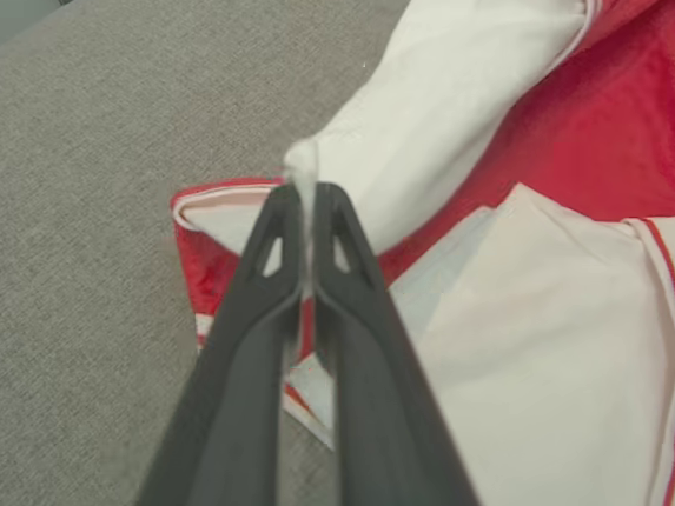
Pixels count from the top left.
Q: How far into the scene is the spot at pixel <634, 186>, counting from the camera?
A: About 0.250m
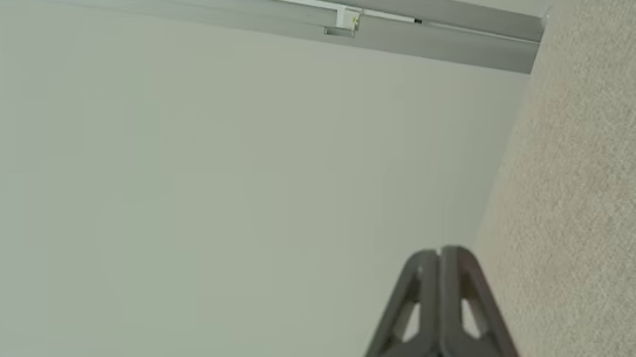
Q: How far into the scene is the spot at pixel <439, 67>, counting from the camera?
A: About 0.718m
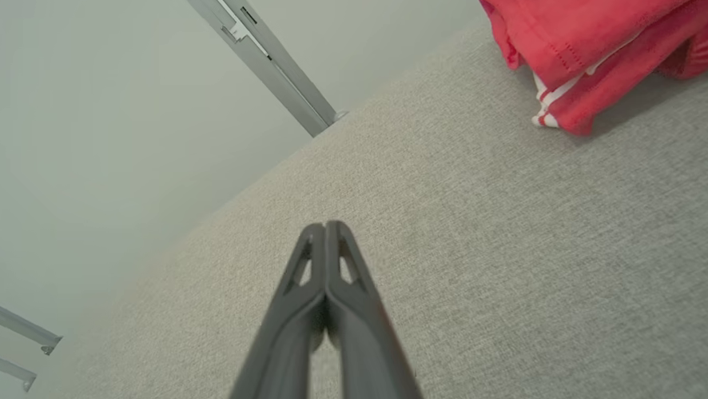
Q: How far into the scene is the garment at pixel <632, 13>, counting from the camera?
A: About 0.187m
